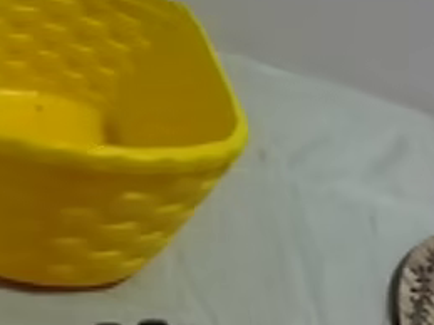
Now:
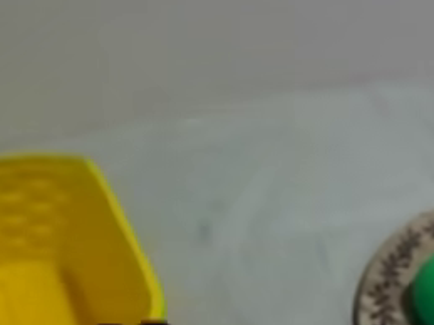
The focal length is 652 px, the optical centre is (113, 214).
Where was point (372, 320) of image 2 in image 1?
[412, 293]
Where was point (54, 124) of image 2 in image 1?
hidden
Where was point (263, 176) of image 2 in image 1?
[327, 139]
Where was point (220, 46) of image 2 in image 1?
[324, 11]
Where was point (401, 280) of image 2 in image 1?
out of view
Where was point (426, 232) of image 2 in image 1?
out of view
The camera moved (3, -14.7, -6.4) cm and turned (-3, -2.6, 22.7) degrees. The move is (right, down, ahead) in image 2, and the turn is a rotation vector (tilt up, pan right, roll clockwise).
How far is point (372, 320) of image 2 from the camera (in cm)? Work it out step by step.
Same point in image 1: (412, 293)
Lens distortion: too large to triangulate
Depth ≈ 50.2 cm
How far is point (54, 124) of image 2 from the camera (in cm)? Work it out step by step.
Same point in image 1: hidden, so can't triangulate
Depth ≈ 72.5 cm
